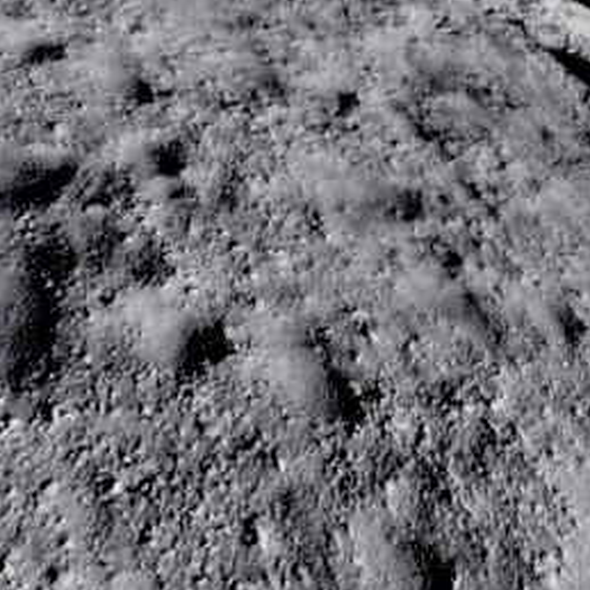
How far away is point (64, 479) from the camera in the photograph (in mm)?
3709

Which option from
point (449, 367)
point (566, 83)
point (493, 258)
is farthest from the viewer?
point (566, 83)

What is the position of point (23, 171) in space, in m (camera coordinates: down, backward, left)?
(-0.99, -5.64, 2.20)

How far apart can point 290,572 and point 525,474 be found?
221cm

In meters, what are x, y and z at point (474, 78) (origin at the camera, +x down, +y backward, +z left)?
(-3.58, -13.33, -2.85)

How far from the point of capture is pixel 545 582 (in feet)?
15.3

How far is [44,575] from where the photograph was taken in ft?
10.7

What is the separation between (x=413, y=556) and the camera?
4363 mm

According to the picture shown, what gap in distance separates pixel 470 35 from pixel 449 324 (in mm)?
10456

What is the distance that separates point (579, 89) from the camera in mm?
16033

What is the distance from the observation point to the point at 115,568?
3459 millimetres

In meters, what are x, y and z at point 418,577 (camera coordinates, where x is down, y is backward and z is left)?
(1.62, -4.26, -0.67)

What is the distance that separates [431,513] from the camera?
470cm

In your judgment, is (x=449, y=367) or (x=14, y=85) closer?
(x=449, y=367)

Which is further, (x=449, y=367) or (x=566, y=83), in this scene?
(x=566, y=83)

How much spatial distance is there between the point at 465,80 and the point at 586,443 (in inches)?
328

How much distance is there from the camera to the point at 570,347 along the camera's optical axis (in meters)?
7.23

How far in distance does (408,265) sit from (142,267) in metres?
2.80

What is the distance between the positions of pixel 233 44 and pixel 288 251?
441 cm

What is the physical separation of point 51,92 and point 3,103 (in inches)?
23.8

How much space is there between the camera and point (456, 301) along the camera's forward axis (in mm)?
6999

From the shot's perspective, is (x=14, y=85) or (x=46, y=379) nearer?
(x=46, y=379)

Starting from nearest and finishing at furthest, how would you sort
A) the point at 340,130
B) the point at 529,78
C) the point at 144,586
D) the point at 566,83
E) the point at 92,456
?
the point at 144,586, the point at 92,456, the point at 340,130, the point at 529,78, the point at 566,83
